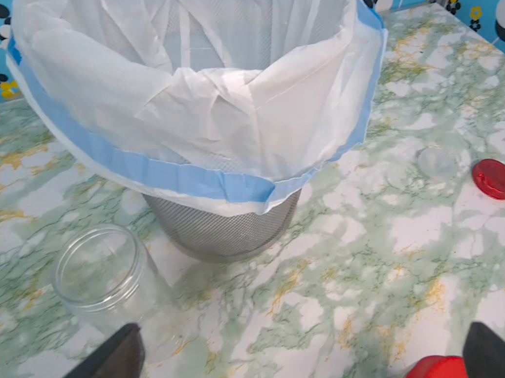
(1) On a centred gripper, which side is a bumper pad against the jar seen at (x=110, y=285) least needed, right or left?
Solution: right
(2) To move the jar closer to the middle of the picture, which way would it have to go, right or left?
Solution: right
